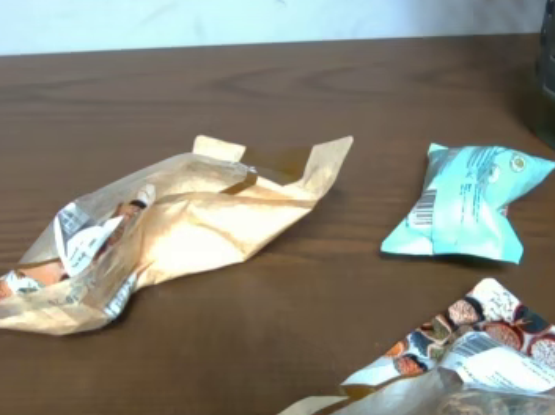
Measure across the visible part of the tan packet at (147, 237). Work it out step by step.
True size ≈ 6.4 cm
Endpoints: (118, 181), (169, 279)
Apparent size = √((169 - 118)² + (279 - 181)²) = 110 px
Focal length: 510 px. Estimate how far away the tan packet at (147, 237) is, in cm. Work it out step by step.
Distance from the camera = focal length × true size / apparent size = 510 × 6.4 / 110 = 29.7 cm
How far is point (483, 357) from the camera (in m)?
0.23
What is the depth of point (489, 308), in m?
0.27
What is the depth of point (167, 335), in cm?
28.1
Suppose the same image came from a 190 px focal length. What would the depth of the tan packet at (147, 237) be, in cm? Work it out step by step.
Distance from the camera = focal length × true size / apparent size = 190 × 6.4 / 110 = 11.1 cm
